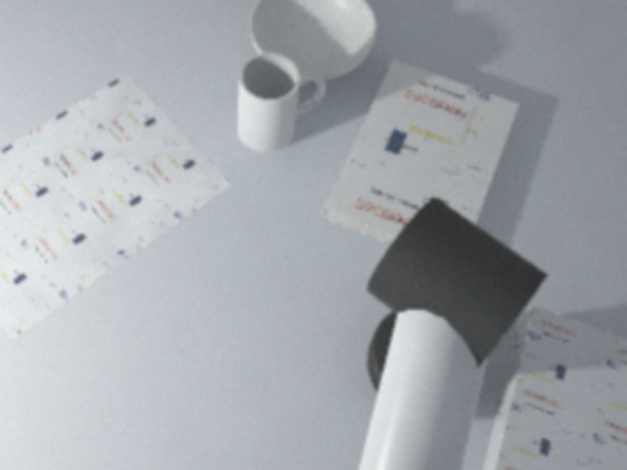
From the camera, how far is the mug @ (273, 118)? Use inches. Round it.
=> 38 in, roughly.
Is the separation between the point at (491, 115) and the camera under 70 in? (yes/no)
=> Yes.
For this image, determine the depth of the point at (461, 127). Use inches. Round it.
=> Around 41 in.
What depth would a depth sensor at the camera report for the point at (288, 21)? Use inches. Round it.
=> I'd estimate 44 in.
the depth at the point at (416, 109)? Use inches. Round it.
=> Looks like 42 in.
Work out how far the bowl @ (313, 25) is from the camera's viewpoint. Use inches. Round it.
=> It's about 44 in away.
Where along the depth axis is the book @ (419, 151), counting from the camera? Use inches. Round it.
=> That's 41 in.
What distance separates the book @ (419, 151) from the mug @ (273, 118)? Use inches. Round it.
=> Roughly 7 in in a straight line.
